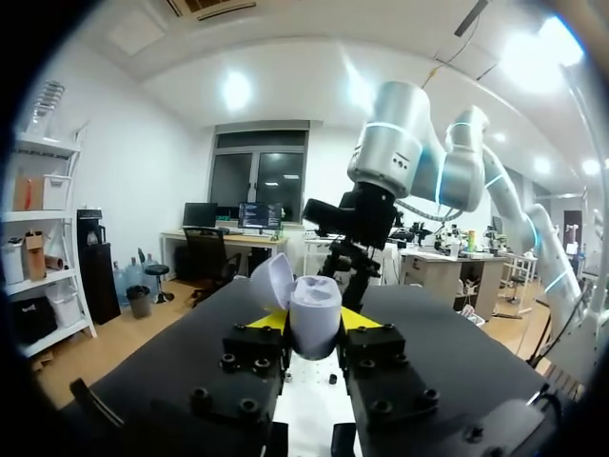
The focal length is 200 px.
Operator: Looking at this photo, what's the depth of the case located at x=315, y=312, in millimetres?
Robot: around 85 mm
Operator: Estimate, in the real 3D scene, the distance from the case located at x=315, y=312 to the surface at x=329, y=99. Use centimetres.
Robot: around 268.3 cm
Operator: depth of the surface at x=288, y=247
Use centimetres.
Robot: around 266.2 cm
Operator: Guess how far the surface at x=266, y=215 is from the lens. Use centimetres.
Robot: around 245.4 cm
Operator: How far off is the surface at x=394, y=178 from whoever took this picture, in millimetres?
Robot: around 226 mm
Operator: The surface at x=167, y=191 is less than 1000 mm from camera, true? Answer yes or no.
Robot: no
